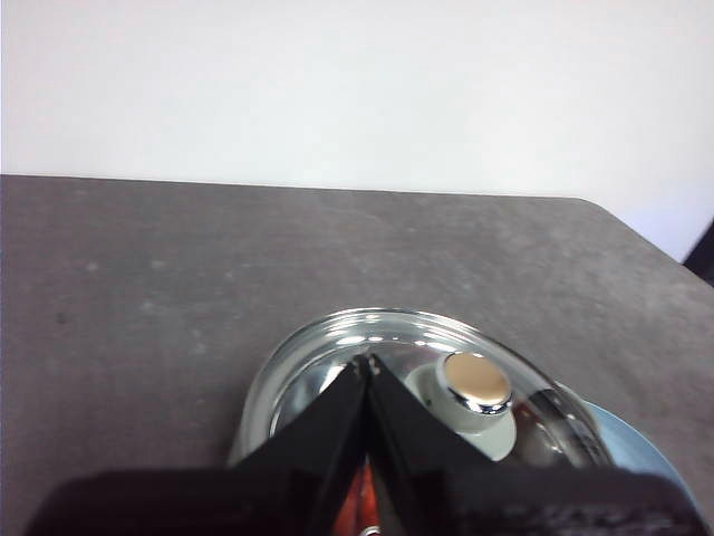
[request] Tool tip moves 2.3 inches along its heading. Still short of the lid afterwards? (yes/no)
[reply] Yes.
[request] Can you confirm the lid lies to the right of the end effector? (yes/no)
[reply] Yes.
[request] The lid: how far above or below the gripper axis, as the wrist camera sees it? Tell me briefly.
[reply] Should be 3.4 inches down.
